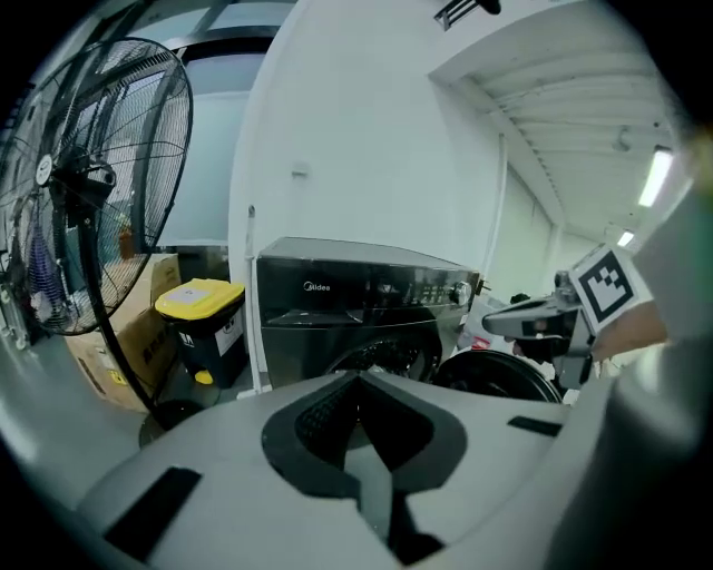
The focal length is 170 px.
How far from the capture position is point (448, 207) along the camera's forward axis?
121.1 cm

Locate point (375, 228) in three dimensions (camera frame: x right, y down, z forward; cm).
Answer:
(14.7, -39.0, 107.7)

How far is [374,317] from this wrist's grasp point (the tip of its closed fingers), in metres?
0.24

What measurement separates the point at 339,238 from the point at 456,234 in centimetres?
106.6

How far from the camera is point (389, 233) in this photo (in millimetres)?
1120

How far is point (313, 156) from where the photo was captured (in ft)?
2.64

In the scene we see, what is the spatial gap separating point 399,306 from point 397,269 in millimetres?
84

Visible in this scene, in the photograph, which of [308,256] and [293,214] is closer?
[308,256]

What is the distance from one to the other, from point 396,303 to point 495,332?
0.20m

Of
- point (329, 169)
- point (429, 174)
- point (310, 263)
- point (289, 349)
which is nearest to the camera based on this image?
point (310, 263)

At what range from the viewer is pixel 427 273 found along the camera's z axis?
357mm

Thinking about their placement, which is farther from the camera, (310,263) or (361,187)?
(361,187)

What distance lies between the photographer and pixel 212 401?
656 millimetres

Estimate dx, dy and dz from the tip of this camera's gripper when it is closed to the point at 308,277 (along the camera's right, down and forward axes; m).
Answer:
(-0.087, -0.070, 0.177)

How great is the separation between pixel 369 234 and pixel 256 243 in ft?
2.28

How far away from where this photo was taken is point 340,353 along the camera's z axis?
360mm

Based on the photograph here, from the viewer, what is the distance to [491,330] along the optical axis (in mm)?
182

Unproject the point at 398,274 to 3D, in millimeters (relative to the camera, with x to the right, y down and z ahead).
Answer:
(89, -26, 332)

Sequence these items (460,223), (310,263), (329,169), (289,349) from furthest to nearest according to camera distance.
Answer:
(460,223) → (329,169) → (289,349) → (310,263)

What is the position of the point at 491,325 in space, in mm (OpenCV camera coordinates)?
(180, 50, 181)

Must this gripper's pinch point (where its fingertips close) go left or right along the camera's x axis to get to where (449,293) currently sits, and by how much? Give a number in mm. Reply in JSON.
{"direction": "right", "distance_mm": 242}

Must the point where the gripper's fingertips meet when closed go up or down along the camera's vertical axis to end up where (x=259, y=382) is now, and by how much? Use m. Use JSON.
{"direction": "down", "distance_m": 0.345}

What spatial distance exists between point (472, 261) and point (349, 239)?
137.4cm

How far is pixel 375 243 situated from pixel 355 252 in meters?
0.73

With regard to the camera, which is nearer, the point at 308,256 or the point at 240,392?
the point at 308,256

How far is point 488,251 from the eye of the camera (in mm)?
1567

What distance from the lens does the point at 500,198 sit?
139.0cm
